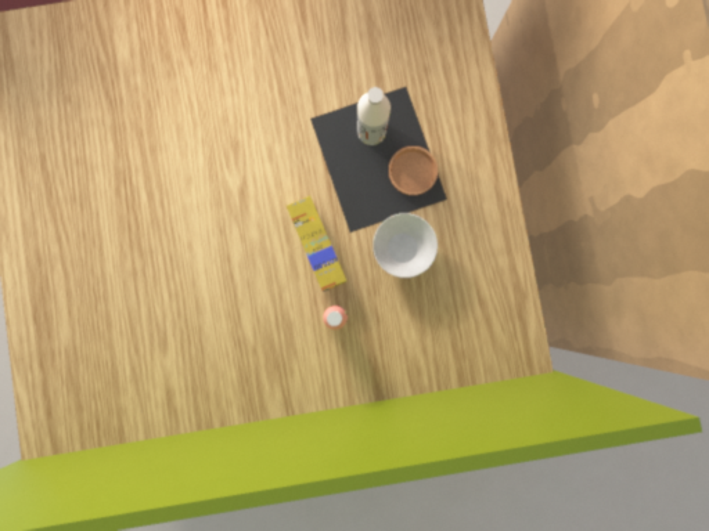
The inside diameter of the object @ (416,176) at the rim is 10.2 centimeters.
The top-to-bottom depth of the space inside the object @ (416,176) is 2.0 centimeters.
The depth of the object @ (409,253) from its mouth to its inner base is 5.6 centimeters.
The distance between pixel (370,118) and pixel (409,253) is 31.4 centimeters.
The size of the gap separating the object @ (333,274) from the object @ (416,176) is 18.1 centimeters.
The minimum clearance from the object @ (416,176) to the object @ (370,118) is 4.7 centimeters.
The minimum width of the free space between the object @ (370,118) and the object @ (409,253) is 17.9 centimeters.
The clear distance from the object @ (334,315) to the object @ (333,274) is 3.9 centimeters.
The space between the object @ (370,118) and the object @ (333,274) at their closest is 18.0 centimeters.
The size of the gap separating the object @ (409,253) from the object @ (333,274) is 7.6 centimeters.
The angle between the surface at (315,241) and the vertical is 90 deg.
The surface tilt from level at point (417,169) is 0 deg.
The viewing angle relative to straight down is 4 deg.
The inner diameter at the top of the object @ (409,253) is 13.6 centimeters.
